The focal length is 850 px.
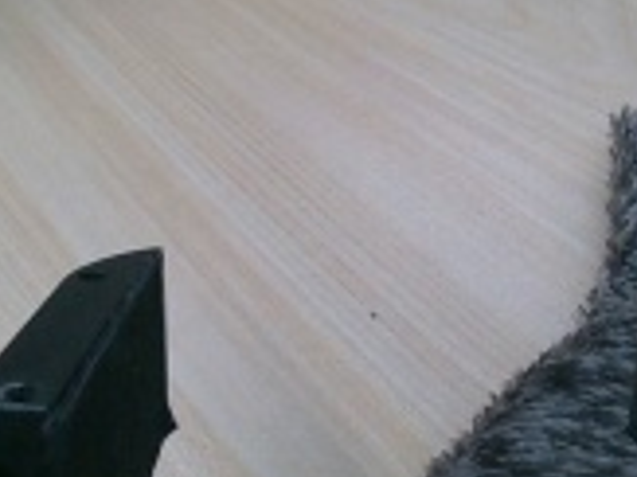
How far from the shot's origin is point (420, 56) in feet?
0.724

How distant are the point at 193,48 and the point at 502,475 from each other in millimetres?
156

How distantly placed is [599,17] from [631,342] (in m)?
0.114

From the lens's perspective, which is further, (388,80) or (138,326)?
(388,80)

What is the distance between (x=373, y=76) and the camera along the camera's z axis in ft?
0.716

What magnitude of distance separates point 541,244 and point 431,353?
0.114 feet

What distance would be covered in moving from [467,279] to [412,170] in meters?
0.033

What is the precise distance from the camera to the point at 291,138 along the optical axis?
20.9cm

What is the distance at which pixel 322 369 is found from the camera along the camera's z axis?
0.168 m

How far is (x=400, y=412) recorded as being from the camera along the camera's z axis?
0.160m

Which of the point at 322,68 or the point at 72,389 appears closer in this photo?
the point at 72,389

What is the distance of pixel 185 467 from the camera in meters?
0.160

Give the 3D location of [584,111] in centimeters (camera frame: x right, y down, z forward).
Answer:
(6.3, -3.0, 20.0)

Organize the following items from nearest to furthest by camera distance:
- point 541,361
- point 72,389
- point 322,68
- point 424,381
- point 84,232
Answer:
point 72,389 < point 541,361 < point 424,381 < point 84,232 < point 322,68

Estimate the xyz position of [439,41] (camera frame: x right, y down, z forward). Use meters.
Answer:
(0.032, -0.052, 0.223)

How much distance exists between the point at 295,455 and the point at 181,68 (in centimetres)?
11.9

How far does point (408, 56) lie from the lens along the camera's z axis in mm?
221

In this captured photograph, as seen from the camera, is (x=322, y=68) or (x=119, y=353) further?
(x=322, y=68)

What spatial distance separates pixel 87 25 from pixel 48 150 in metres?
0.051

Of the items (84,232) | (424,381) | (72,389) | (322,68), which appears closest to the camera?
(72,389)

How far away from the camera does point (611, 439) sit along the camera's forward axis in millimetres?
126

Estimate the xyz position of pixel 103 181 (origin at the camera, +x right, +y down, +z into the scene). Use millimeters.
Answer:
(-53, -14, 210)

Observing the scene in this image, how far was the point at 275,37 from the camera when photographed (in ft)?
0.768
